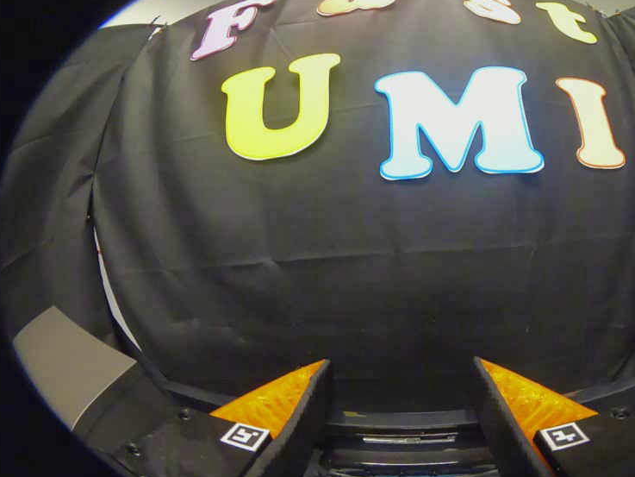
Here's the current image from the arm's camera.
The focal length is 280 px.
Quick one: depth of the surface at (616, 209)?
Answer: 37.3 cm.
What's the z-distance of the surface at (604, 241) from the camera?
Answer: 39.7 cm.
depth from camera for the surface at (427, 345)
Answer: 58.6 cm.
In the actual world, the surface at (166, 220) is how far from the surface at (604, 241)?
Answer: 111.4 cm.
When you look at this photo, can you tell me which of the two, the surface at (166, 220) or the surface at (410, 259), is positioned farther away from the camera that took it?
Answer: The surface at (166, 220).
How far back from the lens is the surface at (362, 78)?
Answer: 55.4 cm.
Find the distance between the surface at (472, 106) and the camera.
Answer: 47.1 cm.
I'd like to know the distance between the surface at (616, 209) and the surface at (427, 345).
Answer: 61.7 cm.
